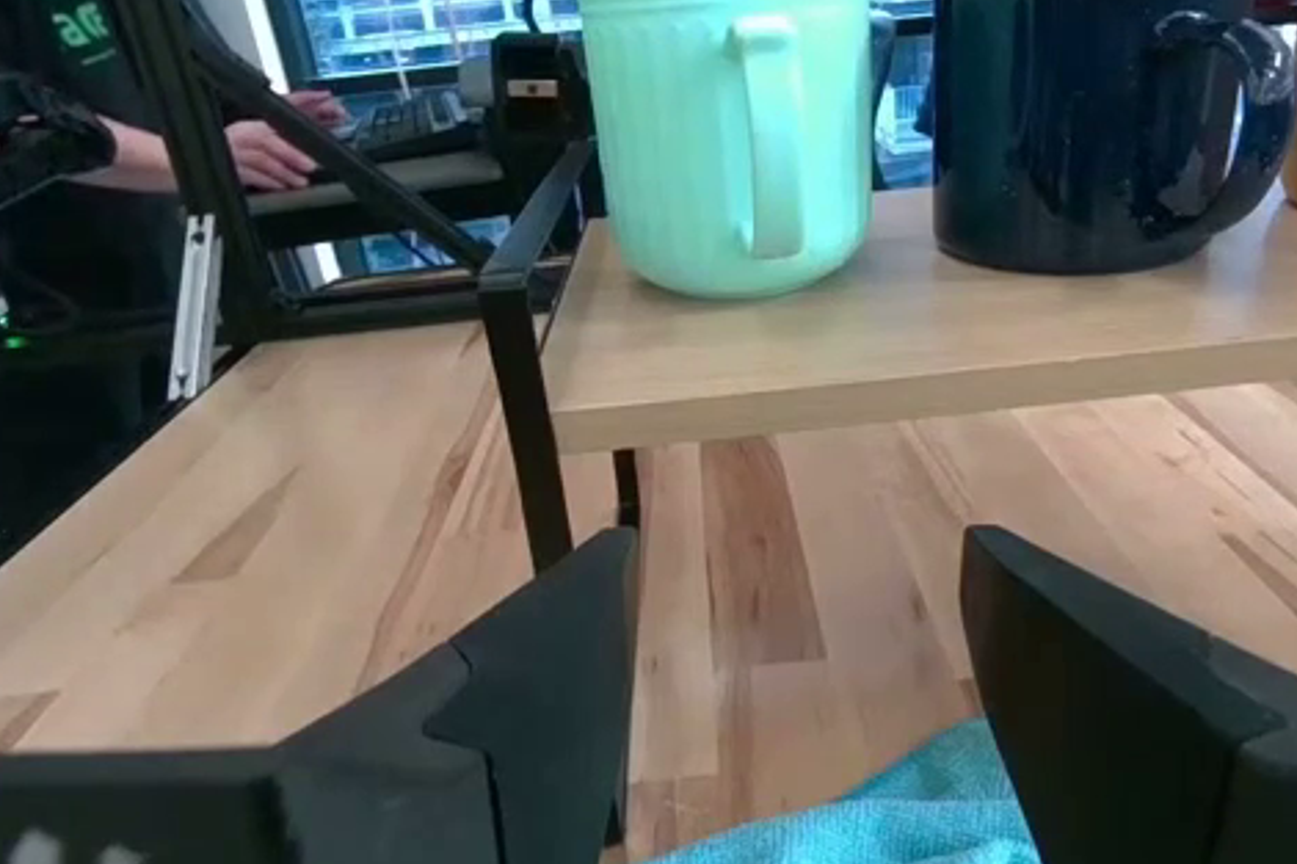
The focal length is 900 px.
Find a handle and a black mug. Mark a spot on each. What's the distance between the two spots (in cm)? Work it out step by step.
Handle: at (768, 40), depth ~ 22.2 cm
Black mug: at (1105, 48), depth ~ 23.5 cm
Difference across the image ~ 9.0 cm
Depth difference = 23.5 - 22.2 = 1.3 cm
Total distance = sqrt(difference across the image**2 + depth difference**2) = sqrt(9.0**2 + 1.3**2) = 9.1 cm
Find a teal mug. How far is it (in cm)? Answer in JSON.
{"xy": [729, 78], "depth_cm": 23.2}
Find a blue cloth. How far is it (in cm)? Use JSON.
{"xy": [914, 840], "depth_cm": 23.7}
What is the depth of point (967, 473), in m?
0.45
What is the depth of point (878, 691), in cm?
32.4
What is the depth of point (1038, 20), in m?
0.24
